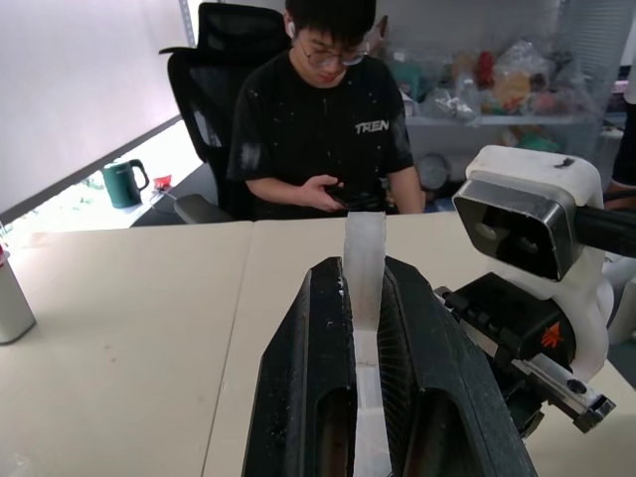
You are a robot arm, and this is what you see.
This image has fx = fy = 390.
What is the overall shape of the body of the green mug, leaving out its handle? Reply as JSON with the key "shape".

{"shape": "cylindrical"}

Check which of the black T-shirt at (x=324, y=128) and the spot at (x=336, y=295) is farther from the camera. Answer in a sentence.

Measured from the camera, the farther of the black T-shirt at (x=324, y=128) and the spot at (x=336, y=295) is the black T-shirt at (x=324, y=128).

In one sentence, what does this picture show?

The picture shows a robot gripper's view across a pale table towards a person looking down, with another robotic device on the right.

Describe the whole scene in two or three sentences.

A black gripper with a pale strip between its jaws points out over a light-coloured tabletop, with a white and black robotic device to the right. Across the table, a person in glasses and dark clothing looks down at something in their hands, near a black mesh-backed office chair. Behind them are a shelf of assorted items and, to the left, a green mug.

